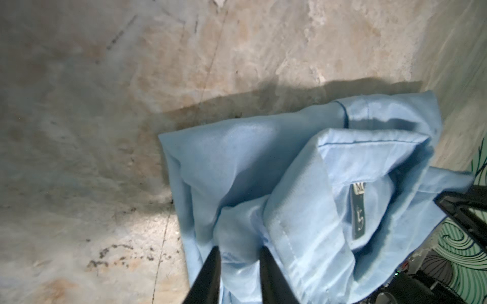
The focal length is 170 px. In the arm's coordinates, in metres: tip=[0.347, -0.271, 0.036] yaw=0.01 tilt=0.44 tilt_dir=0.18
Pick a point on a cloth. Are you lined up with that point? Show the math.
Cloth: pixel (274, 210)
Where the gripper would land: (238, 253)
Offset right in the image ≈ 0.013 m
Offset up in the image ≈ 0.030 m
Image right, in the arm's axes = (cos(yaw), sin(yaw)) = (cos(0.01), sin(0.01)) = (1.000, 0.010)
Image up, in the arm's axes = (-sin(yaw), cos(yaw)) = (-0.010, 1.000)
Move = offset right · image right + offset up · image up = 0.013 · (1.000, 0.010) + 0.030 · (-0.010, 1.000) = (0.013, 0.030) m
Goal = tip + move = (0.347, -0.271) + (0.013, 0.030) = (0.360, -0.241) m
Distance to move = √(0.013² + 0.030²) = 0.033 m
Lined up (within 0.02 m)? 0.033 ≥ 0.02, so no
